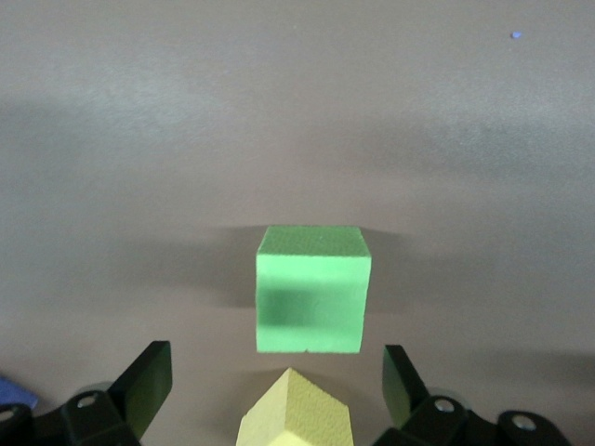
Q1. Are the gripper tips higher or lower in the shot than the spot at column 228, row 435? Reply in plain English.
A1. In the shot, the gripper tips appear higher than the spot at column 228, row 435.

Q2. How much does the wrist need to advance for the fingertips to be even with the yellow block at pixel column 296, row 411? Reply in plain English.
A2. For the fingertips to be even with the yellow block at pixel column 296, row 411, the arm must advance 2.9 inches.

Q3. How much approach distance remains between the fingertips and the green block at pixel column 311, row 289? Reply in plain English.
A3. The along-axis distance from the fingertips to the green block at pixel column 311, row 289 works out to 1.2 inches.

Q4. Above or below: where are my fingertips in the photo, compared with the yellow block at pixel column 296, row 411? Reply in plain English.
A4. In the photo, the fingertips are above the yellow block at pixel column 296, row 411.

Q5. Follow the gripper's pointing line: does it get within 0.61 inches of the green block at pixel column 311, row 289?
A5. No.

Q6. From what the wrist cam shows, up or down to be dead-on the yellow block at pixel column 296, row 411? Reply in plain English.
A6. In image space, the end effector points at the yellow block at pixel column 296, row 411 after moving down.

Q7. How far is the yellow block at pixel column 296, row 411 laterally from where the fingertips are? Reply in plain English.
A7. The horizontal offset in the image from the tool tip to the yellow block at pixel column 296, row 411 is 0.3 inches right.

